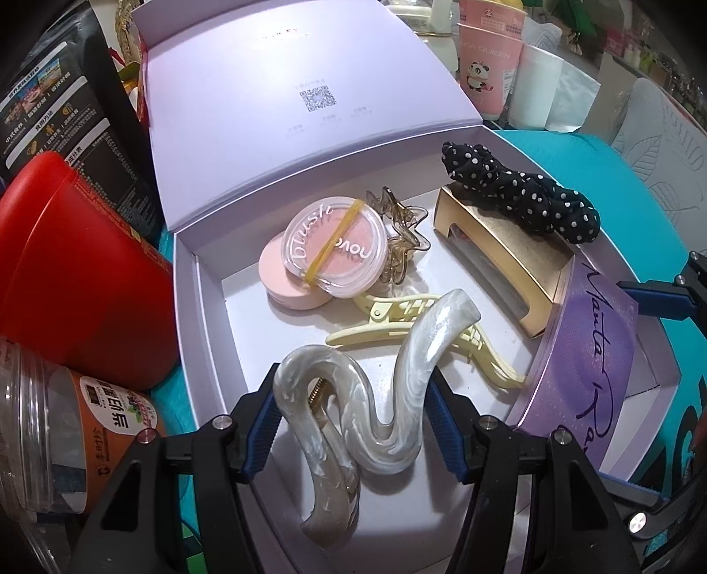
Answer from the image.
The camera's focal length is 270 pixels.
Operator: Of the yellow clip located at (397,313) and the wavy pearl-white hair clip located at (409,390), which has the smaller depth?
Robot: The wavy pearl-white hair clip is closer to the camera.
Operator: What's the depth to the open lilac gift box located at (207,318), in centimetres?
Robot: 12.9 centimetres or so.
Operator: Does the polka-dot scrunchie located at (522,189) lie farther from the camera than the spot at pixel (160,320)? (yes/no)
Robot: No.
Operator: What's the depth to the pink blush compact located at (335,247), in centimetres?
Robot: I'd say 13.1 centimetres.
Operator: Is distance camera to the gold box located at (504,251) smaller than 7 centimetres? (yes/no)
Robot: No.
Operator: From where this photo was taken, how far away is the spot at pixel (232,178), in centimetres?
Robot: That's 12.8 centimetres.
